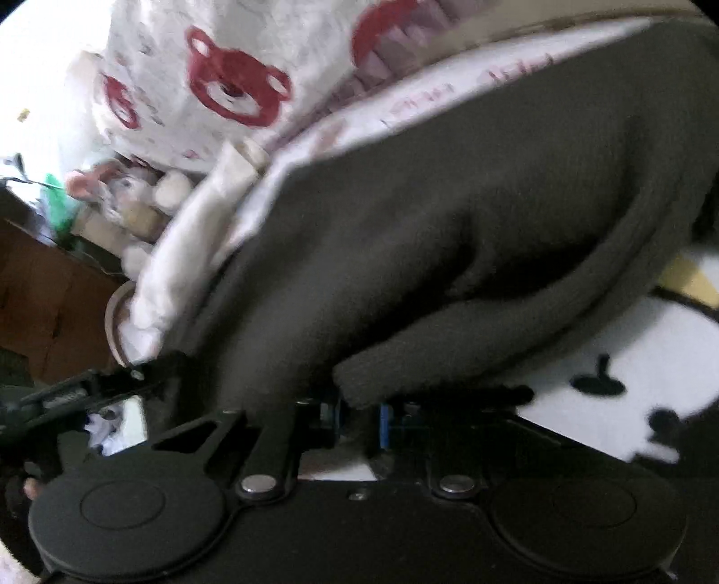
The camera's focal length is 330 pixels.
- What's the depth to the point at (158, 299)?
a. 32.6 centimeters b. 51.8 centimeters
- b. 51.8 centimeters
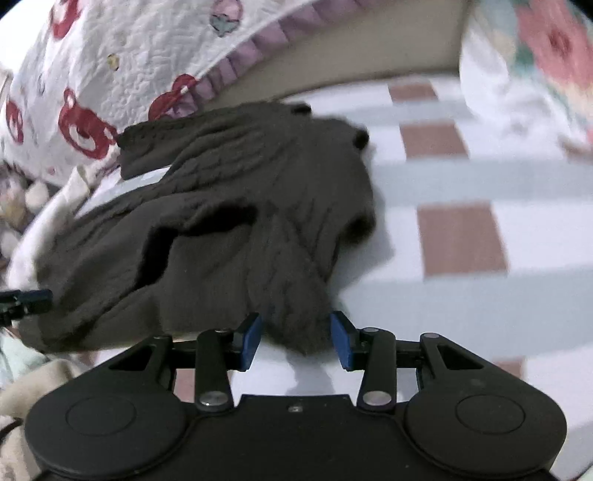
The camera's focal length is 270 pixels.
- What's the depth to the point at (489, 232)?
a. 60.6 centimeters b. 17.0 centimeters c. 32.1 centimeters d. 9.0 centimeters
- b. 17.0 centimeters
